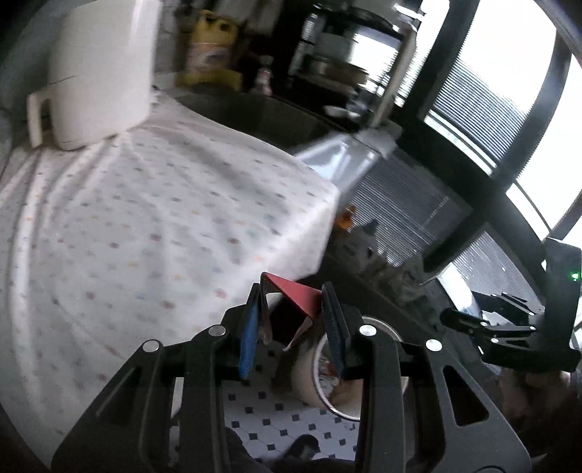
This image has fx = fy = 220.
Prompt: Any idea how far point [400, 312] is from point [279, 208], in meters?
Response: 0.915

Prompt: What's the camera's distance to point [400, 312], in meters?
Response: 0.900

Prompt: Camera-to-point [100, 234] range, in meters?
Response: 0.166

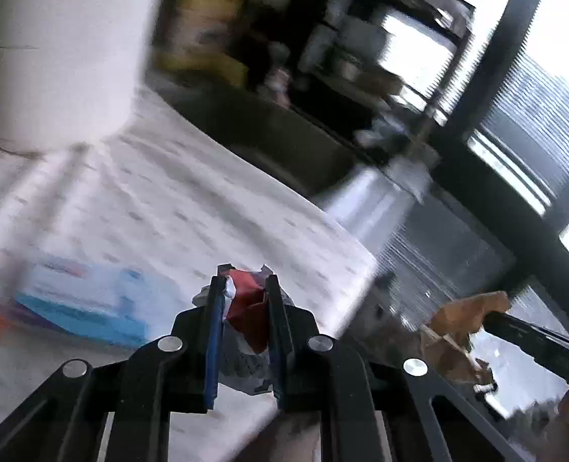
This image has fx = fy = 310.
Prompt: Any idea how far point [215, 38] is from point [287, 371], in meters?
Response: 0.670

Prompt: What's the camera's distance to point [340, 326], in meters?
Response: 0.303

Prompt: Camera-to-point [287, 371] range, in meters?
Response: 0.072

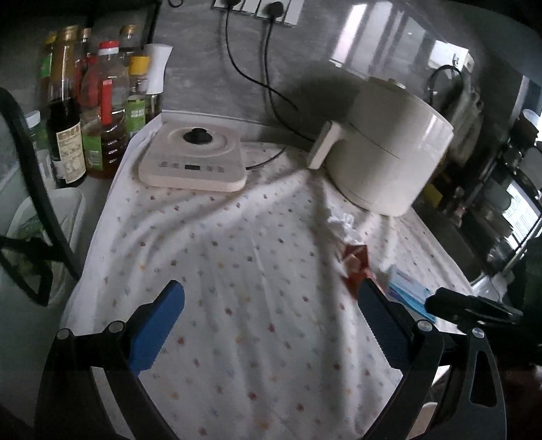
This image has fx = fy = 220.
Prompt: Any idea how far point [339, 348] is from point [394, 209], in meters?
Response: 0.338

Prompt: What's the camera's distance to point [121, 260], in meters?
Response: 0.193

Prompt: Camera-to-point [339, 348] range, in meters?
Response: 0.192

